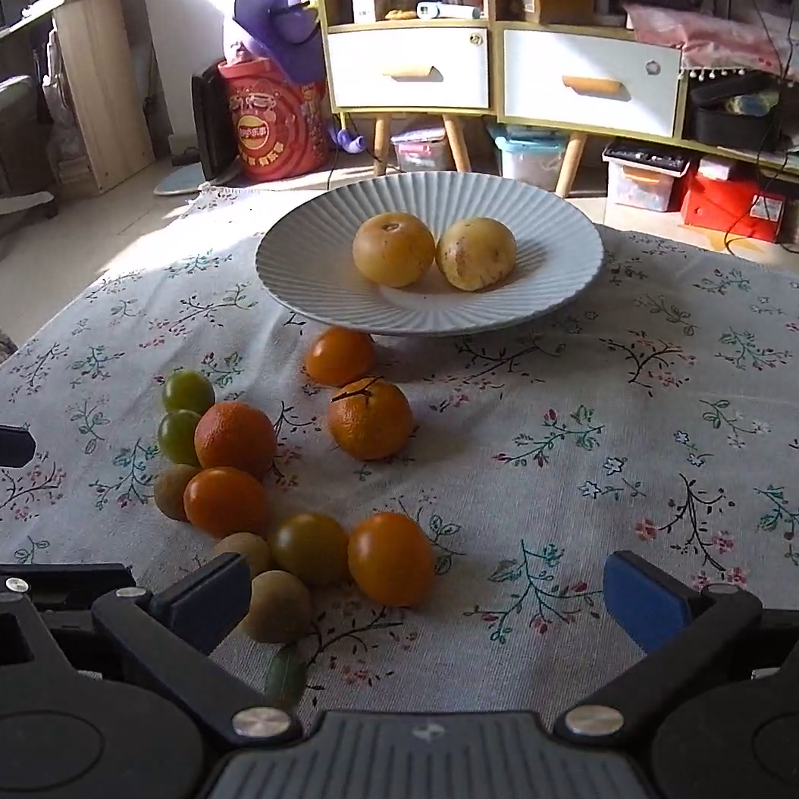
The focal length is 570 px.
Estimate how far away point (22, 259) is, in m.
1.251
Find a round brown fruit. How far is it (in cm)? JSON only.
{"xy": [395, 245], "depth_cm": 31.8}
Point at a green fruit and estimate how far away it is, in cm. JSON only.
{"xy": [185, 392], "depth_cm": 26.5}
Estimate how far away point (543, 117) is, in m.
1.031
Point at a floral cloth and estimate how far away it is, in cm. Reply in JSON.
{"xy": [782, 436], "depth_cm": 25.0}
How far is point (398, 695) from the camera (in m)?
0.179
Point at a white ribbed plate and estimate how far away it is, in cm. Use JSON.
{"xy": [302, 261], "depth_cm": 33.6}
